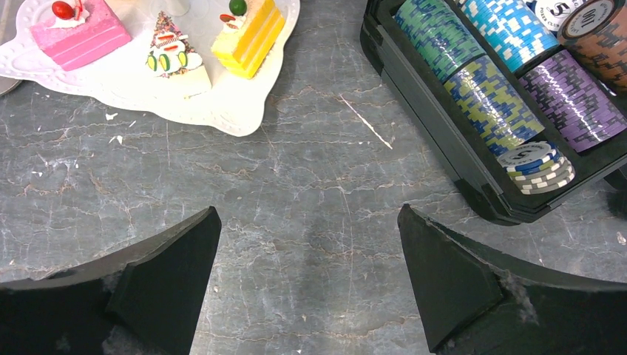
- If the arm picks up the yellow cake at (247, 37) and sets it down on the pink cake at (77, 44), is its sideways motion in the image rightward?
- no
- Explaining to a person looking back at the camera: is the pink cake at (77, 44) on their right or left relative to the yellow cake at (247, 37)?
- right
